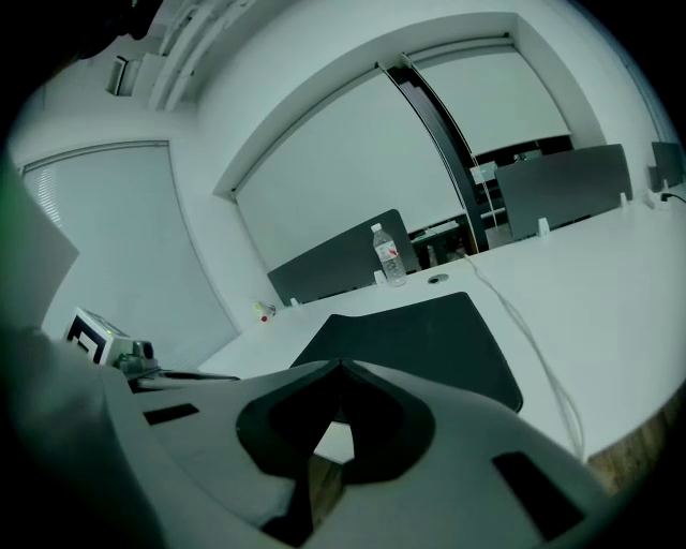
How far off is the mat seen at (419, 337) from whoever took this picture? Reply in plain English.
The photo places the mat seen at (419, 337) at a depth of 0.280 m.

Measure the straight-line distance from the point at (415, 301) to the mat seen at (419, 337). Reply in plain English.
From the point at (415, 301) to the mat seen at (419, 337) it is 0.144 m.

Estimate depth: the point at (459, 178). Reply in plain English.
The depth of the point at (459, 178) is 0.552 m.

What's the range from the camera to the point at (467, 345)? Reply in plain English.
The point at (467, 345) sits 0.206 m from the camera.

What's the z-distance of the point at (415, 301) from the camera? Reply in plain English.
The point at (415, 301) is at a depth of 0.407 m.

